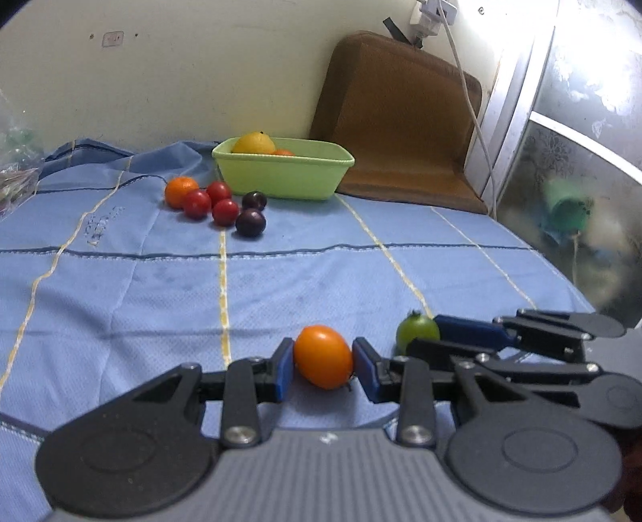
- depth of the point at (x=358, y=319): 21 cm.
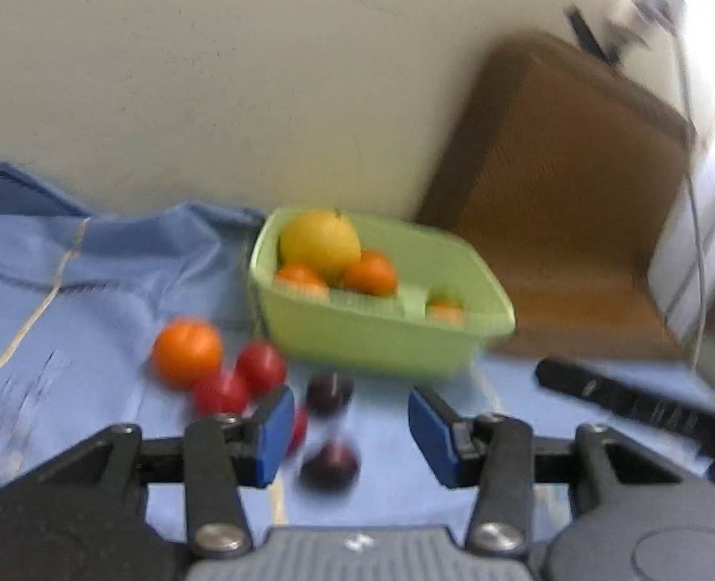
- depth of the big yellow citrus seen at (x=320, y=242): 35 cm.
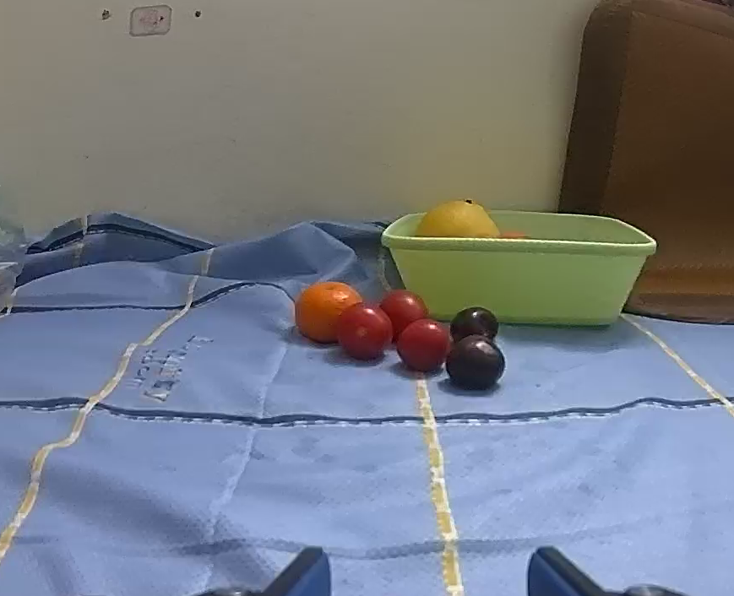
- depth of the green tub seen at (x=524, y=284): 37 cm.
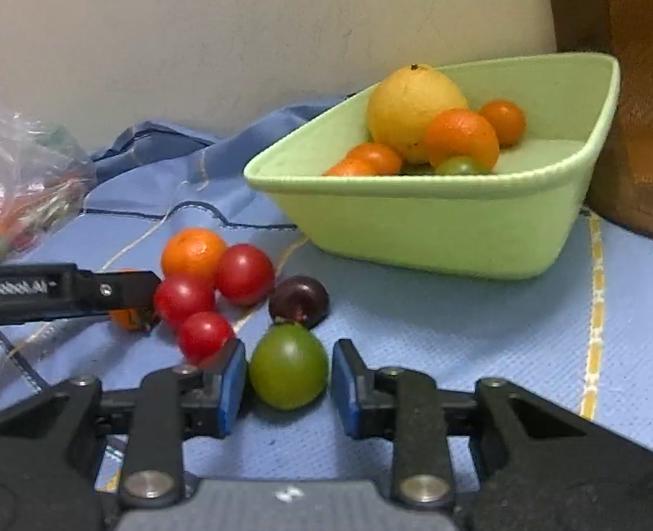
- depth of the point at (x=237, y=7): 32 cm.
